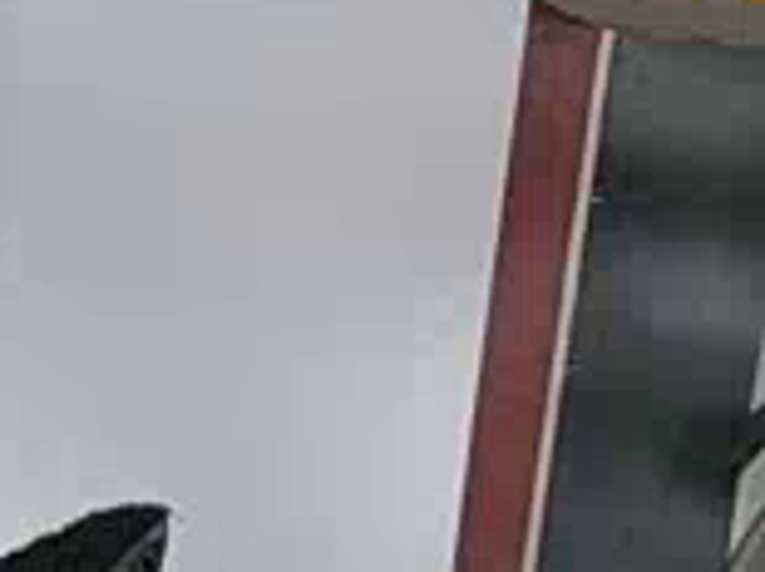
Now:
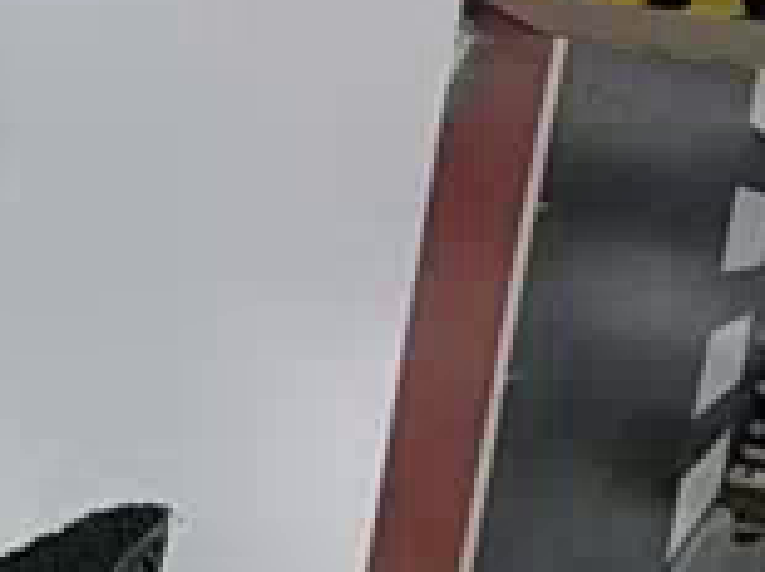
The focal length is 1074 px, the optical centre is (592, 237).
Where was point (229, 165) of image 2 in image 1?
[333, 93]
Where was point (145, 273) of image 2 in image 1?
[261, 192]
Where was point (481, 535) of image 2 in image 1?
[544, 528]
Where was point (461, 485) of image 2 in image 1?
[523, 479]
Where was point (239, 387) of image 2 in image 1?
[345, 313]
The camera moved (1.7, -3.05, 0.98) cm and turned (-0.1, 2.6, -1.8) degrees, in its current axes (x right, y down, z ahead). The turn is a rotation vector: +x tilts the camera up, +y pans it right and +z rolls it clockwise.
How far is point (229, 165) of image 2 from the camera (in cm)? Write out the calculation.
Same point in image 1: (333, 93)
Lens distortion: small
With the camera's turn undone = (333, 93) rotated by (0.1, -2.6, 1.8) degrees = (286, 80)
Disparity in y = 80 - 165 = -85 px
Pixels from centre = 80 - 237 = -157 px
Depth = (focal length · move down - pixels from centre · move ahead) / disparity = (1074 · (-3.05) - (-157) · 0.98) / (-85) = (-3275.7 - (-153.86)) / (-85) = -3121.84 / (-85) = 36.7 cm
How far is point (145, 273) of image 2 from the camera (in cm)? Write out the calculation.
Same point in image 1: (261, 192)
Lens distortion: small
With the camera's turn undone = (261, 192) rotated by (0.1, -2.6, 1.8) degrees = (208, 178)
Disparity in y = 178 - 273 = -95 px
Pixels from centre = 178 - 237 = -59 px
Depth = (focal length · move down - pixels from centre · move ahead) / disparity = (1074 · (-3.05) - (-59) · 0.98) / (-95) = (-3275.7 - (-57.82)) / (-95) = -3217.88 / (-95) = 33.9 cm
